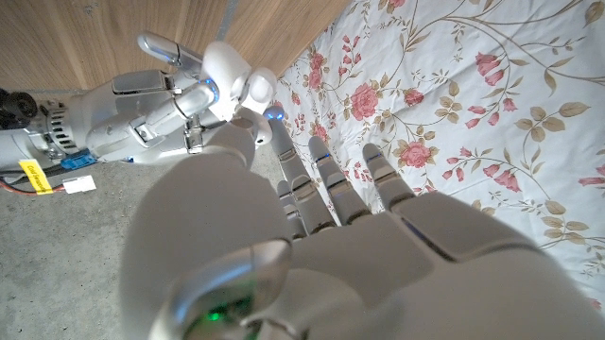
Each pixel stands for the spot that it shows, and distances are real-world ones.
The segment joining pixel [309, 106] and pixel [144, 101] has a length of 56.0 cm.
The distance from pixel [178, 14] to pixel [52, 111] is 29.2 cm.
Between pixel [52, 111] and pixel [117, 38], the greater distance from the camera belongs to pixel [117, 38].
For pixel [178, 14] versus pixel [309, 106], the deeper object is pixel [309, 106].
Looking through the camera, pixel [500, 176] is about 37.6 cm away.
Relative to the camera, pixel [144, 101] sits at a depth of 21.2 cm.
